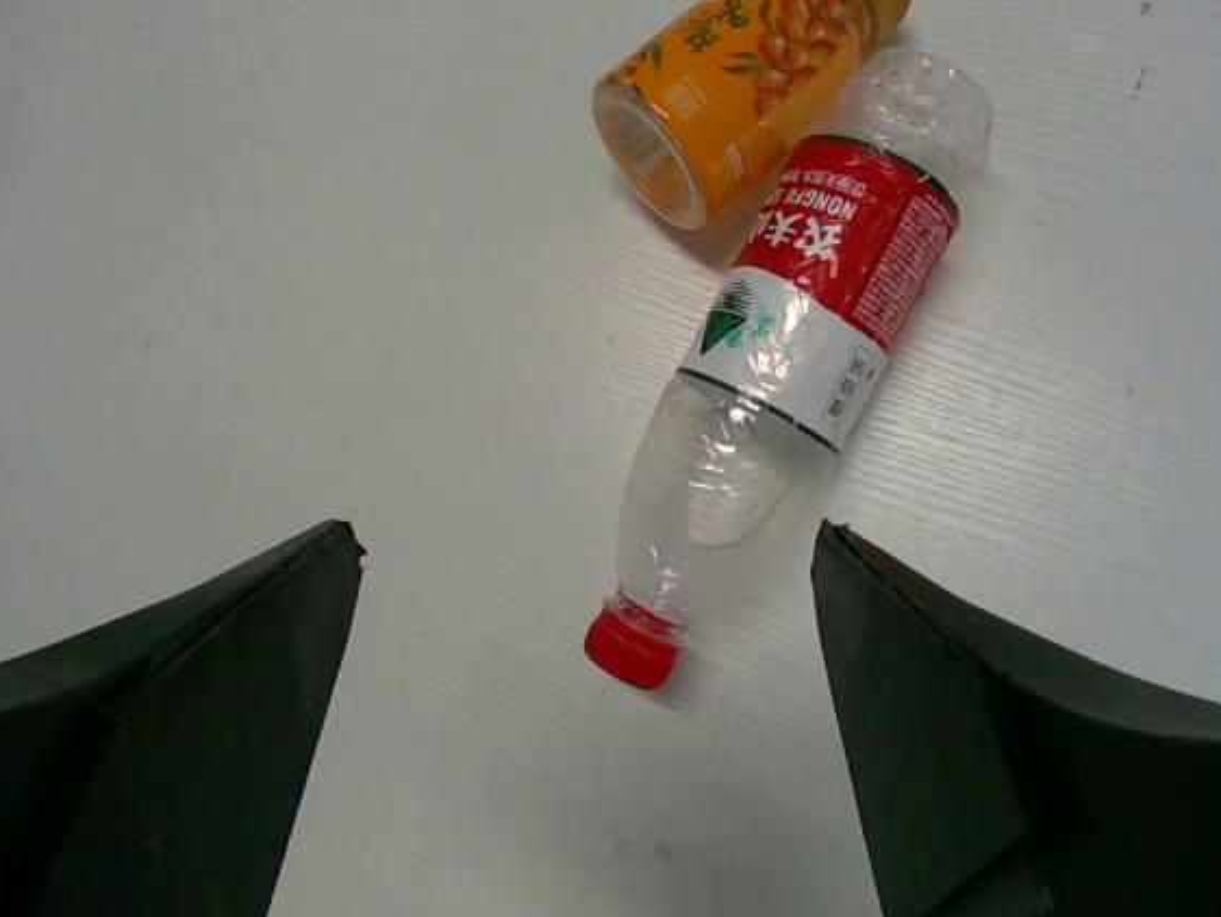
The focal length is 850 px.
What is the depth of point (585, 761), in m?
0.329
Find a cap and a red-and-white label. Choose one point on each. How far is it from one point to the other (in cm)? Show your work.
Cap: pixel (631, 646), depth ≈ 28.6 cm
Red-and-white label: pixel (852, 229), depth ≈ 26.7 cm
Offset across the image ≈ 15.2 cm
Depth offset = 28.6 - 26.7 = 1.9 cm
Distance = √(offset across the image² + depth offset²) = √(15.2² + 1.9²) = 15.3 cm
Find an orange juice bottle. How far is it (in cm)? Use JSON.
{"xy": [718, 96], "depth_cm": 27.8}
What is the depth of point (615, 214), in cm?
35.6
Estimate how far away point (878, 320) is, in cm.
27.2
